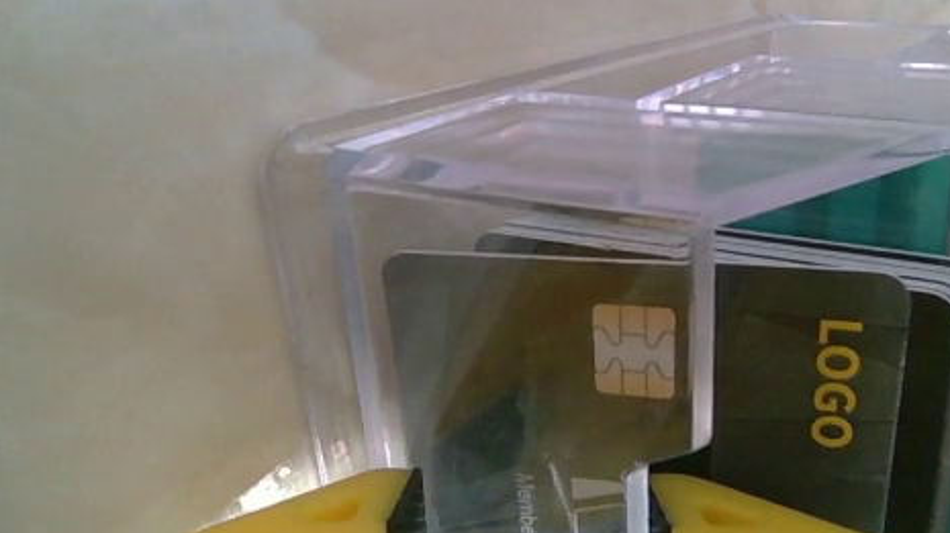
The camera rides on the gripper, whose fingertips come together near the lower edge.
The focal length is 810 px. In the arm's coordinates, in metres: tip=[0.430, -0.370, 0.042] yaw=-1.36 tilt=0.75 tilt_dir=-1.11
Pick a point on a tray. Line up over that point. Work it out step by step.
Tray: at (538, 158)
Going straight down, the gripper lands at: (529, 509)
Error right in the image ≈ 0.011 m
Error up in the image ≈ 0.038 m
Image right, in the arm's axes = (cos(yaw), sin(yaw)) = (cos(-1.36), sin(-1.36)) = (0.209, -0.978)
Image up, in the arm's axes = (-sin(yaw), cos(yaw)) = (0.978, 0.209)
Move = error right × image right + error up × image up = 0.011 × (0.209, -0.978) + 0.038 × (0.978, 0.209) = (0.039, -0.003) m
Target = tip + move = (0.430, -0.370) + (0.039, -0.003) = (0.469, -0.373) m
Distance to move = √(0.039² + (-0.003)²) = 0.039 m
Lined up already (within 0.02 m)? 0.039 ≥ 0.02, so no
